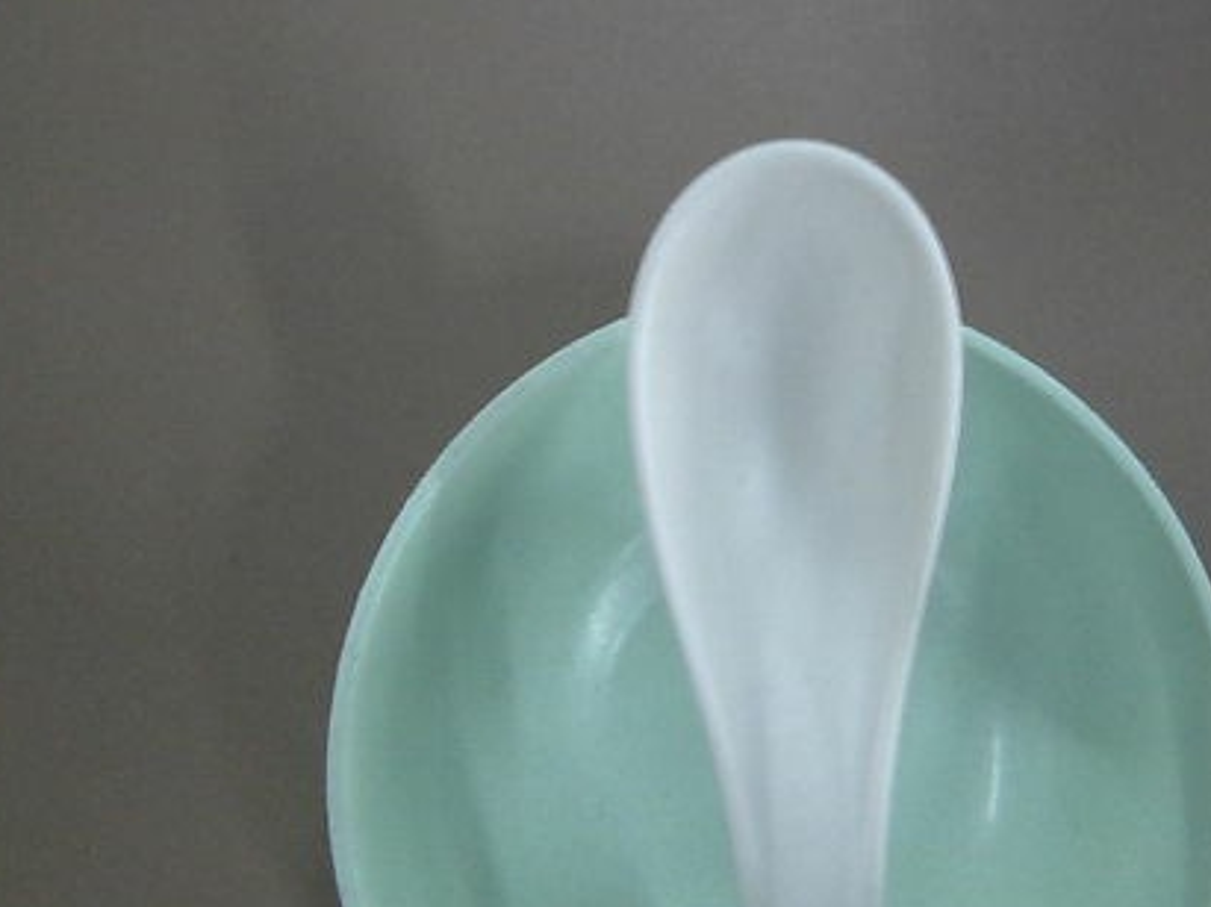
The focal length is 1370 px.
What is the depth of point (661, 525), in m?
0.14
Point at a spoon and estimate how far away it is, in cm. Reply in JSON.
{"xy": [794, 328], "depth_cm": 16.1}
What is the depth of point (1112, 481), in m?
0.21
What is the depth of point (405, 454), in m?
0.26
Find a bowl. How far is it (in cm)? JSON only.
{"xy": [520, 770], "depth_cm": 23.3}
